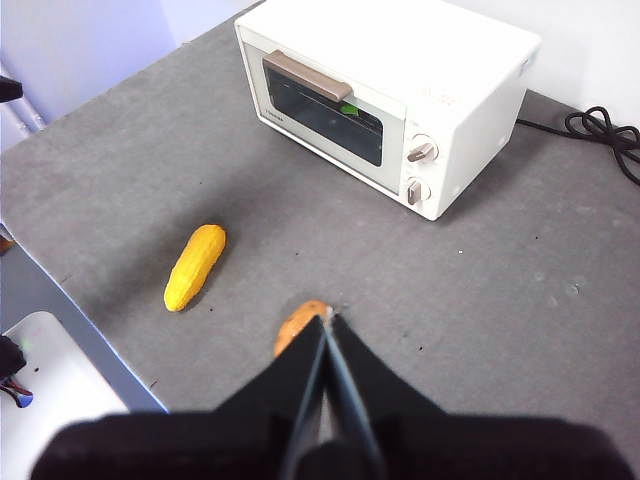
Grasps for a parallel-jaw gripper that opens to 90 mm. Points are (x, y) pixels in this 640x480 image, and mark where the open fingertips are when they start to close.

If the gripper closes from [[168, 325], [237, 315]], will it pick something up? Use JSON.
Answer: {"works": false, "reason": "misses"}

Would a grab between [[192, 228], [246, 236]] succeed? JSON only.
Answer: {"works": false, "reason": "slips"}

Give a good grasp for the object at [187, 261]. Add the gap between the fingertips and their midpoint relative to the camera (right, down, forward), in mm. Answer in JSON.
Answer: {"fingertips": [[173, 264], [227, 268]], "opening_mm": 78, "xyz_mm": [-179, 39, 631]}

